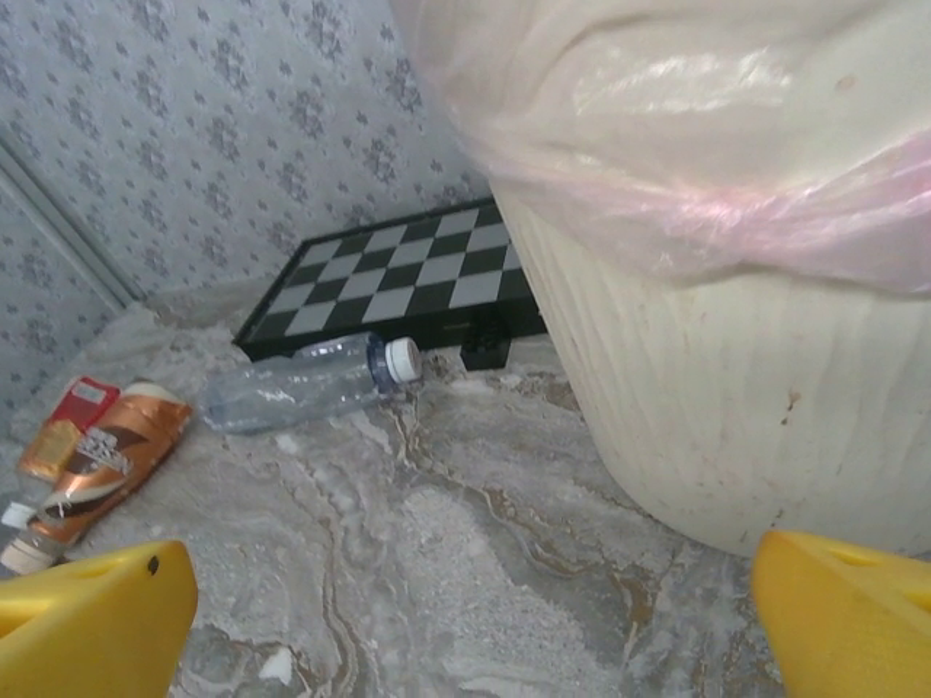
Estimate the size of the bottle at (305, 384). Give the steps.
True size ≈ 18.5 cm
Opposite edges: (201, 415), (417, 353)
Size in the image = √((417 − 201)² + (415 − 353)²) = 225 px
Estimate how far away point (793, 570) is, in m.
0.083
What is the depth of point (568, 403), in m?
0.389
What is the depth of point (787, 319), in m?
0.160
